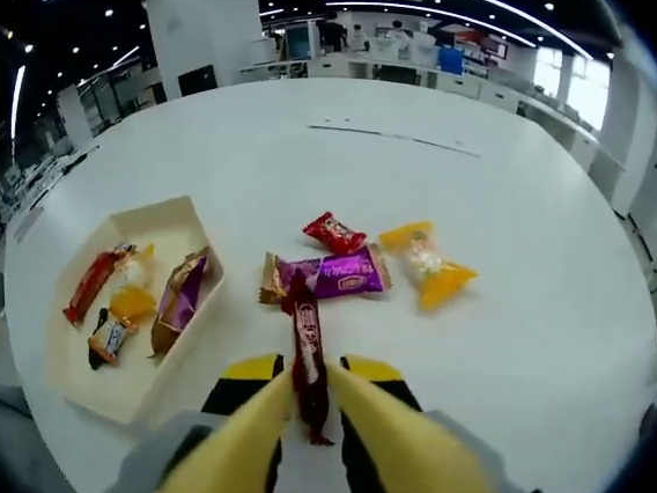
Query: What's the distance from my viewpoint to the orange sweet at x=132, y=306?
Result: 129 millimeters.
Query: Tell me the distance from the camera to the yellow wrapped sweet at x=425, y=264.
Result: 159 millimeters.
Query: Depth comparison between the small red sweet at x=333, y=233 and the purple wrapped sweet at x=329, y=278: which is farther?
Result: The small red sweet.
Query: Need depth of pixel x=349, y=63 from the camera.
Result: 1673 millimeters.
